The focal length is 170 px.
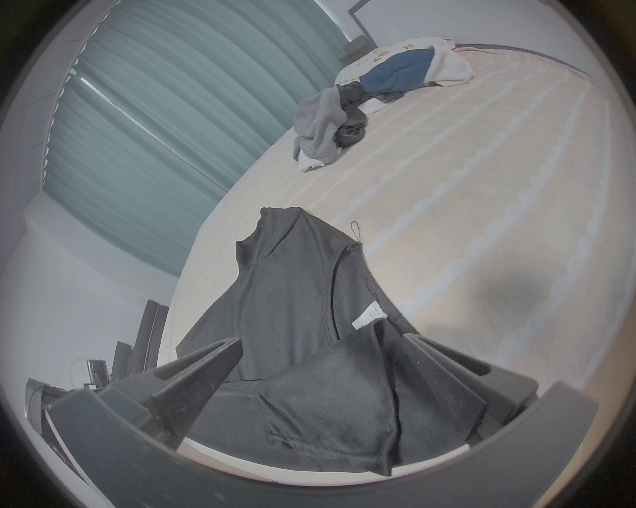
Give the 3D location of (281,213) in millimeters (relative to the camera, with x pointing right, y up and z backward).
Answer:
(-72, 82, -337)

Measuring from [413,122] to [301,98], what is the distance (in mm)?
1335

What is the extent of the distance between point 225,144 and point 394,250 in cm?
159.6

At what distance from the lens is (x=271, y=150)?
0.929 metres

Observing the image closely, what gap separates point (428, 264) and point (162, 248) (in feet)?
8.498

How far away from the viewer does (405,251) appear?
16.2 centimetres

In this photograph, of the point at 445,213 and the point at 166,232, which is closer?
the point at 445,213

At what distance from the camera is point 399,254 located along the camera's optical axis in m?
0.165

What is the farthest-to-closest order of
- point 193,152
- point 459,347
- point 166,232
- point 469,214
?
point 166,232 → point 193,152 → point 469,214 → point 459,347

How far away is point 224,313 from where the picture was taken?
31.8 centimetres

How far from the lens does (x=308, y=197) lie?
0.328 metres

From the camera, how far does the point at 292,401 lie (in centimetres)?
14.1

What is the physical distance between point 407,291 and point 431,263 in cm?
3.4

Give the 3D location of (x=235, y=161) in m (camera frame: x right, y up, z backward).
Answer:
(-0.718, 0.809, -1.288)

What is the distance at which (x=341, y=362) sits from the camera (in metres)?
0.140

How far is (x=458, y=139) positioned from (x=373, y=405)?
328 millimetres

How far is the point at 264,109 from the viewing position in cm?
106.4

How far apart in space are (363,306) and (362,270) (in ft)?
0.131

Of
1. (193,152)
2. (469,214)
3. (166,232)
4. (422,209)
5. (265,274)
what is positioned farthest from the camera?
(166,232)

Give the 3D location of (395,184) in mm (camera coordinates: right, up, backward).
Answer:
(104, 94, -209)

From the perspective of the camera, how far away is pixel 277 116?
1123 millimetres

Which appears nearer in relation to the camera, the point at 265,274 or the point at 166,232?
the point at 265,274

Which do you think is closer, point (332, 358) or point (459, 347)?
point (459, 347)
